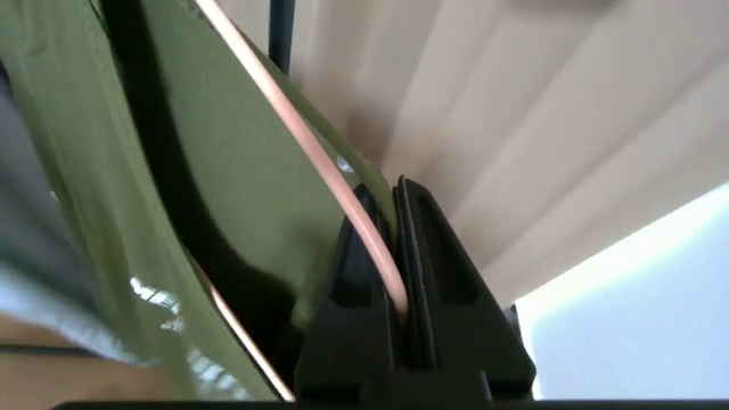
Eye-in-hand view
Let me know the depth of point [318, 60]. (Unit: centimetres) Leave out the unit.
56.8
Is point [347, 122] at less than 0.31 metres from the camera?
No.
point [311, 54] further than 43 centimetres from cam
Yes.
